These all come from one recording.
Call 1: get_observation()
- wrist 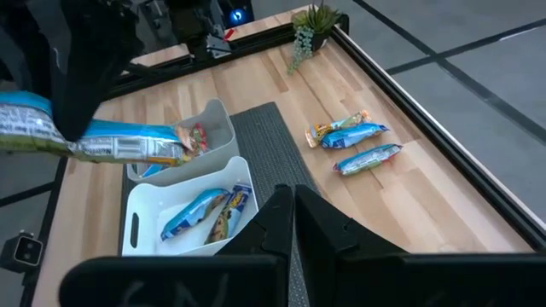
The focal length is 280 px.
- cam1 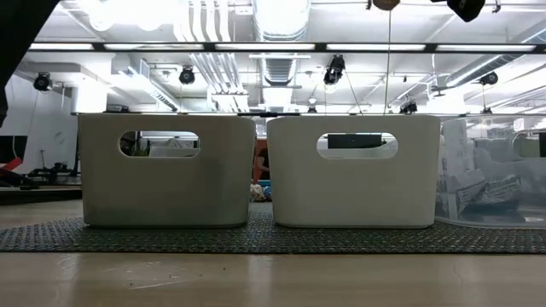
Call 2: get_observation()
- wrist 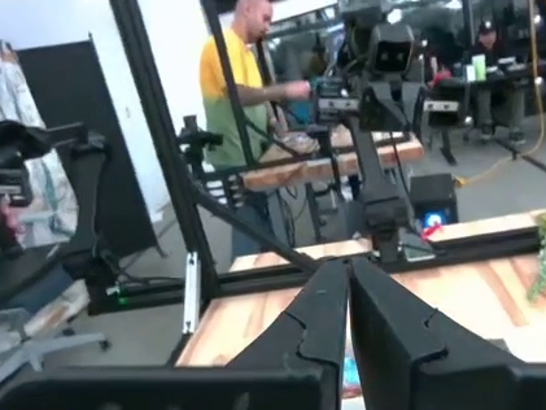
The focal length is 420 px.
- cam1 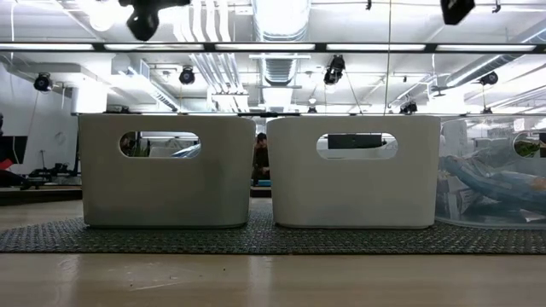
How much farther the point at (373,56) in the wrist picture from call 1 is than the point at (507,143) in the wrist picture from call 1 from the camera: 62.9 centimeters.
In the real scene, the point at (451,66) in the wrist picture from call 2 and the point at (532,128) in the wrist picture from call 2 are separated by 110.4 centimeters, point to point.
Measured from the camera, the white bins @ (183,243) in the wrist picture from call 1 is 44.6 centimeters away.
